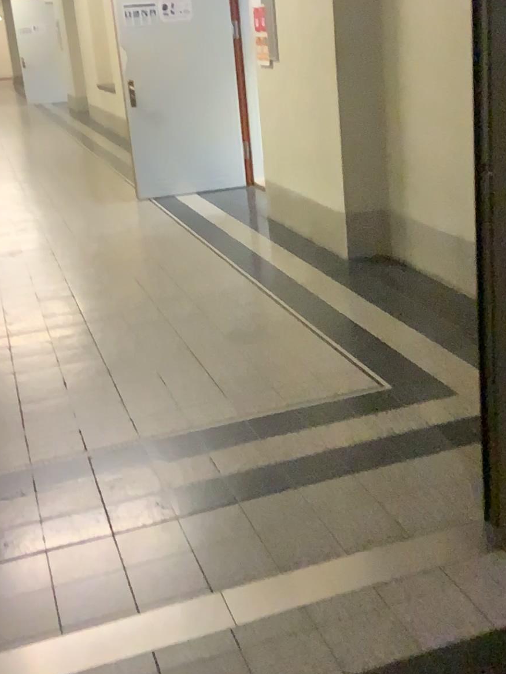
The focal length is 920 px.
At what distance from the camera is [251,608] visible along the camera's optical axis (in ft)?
8.17

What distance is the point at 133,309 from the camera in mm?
5017

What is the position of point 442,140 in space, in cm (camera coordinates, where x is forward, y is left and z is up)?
(476, -100, 104)

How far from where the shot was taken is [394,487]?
3.01 m

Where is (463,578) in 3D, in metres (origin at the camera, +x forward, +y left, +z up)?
(2.52, -0.57, -0.65)

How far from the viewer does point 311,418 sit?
3.59 m

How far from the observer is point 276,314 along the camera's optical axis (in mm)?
4755

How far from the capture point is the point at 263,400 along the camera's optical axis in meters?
3.79

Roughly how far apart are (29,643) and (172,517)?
25.5 inches

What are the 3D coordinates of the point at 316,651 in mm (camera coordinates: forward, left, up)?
(2300, -155, -763)

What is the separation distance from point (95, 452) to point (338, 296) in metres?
1.92

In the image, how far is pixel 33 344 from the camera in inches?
184

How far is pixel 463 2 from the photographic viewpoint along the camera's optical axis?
14.5ft

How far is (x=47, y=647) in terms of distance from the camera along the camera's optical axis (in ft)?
7.92

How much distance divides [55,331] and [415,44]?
2.43 metres
